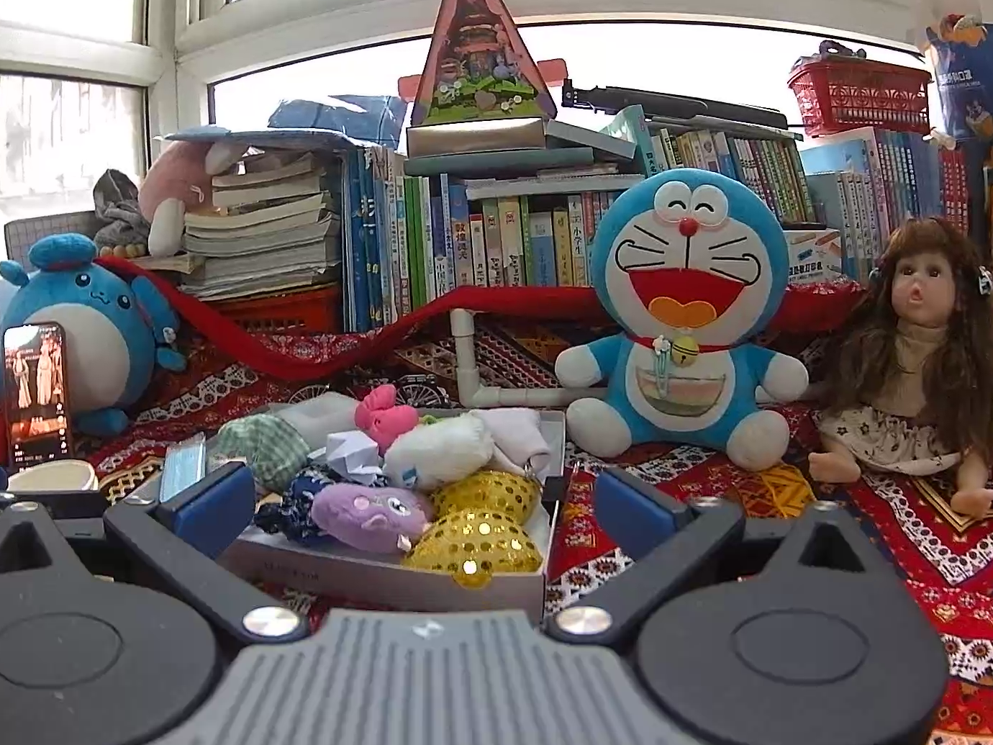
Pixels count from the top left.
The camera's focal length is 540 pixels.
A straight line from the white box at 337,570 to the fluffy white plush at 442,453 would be four inches long.
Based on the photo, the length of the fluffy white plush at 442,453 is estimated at three inches.
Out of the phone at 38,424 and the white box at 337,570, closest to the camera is the white box.
